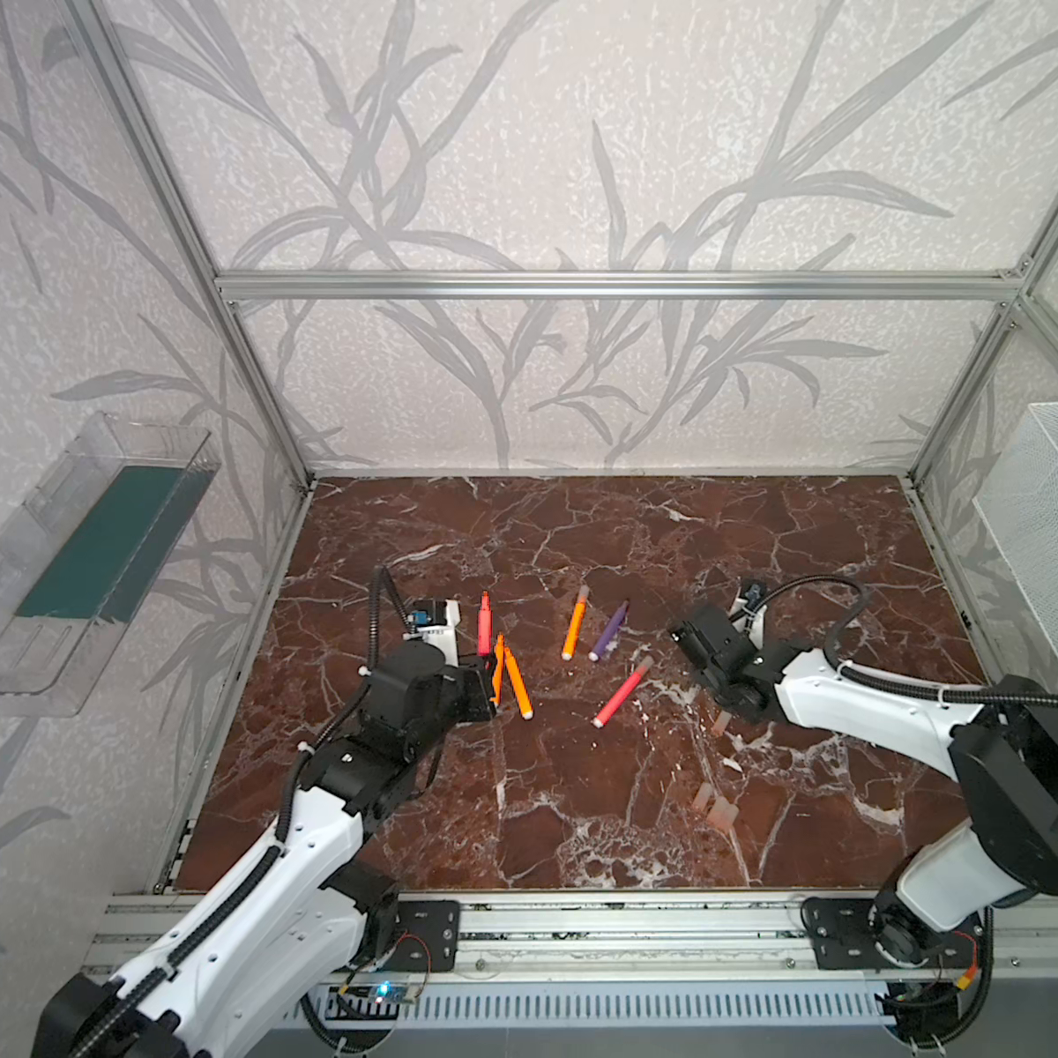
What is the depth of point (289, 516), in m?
1.24
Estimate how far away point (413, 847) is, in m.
0.82
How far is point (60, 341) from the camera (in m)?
0.71
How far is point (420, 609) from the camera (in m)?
0.71
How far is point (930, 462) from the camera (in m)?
1.24
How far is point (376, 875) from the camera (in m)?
0.68
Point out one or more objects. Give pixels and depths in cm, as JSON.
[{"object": "aluminium frame horizontal bar", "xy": [229, 284], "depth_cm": 95.5}]
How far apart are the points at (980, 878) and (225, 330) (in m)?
1.16
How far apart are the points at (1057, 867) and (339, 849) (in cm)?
53.5
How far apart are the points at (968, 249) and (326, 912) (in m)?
1.17
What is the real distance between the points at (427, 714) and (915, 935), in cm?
53.6
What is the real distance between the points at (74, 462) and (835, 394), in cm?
112.1
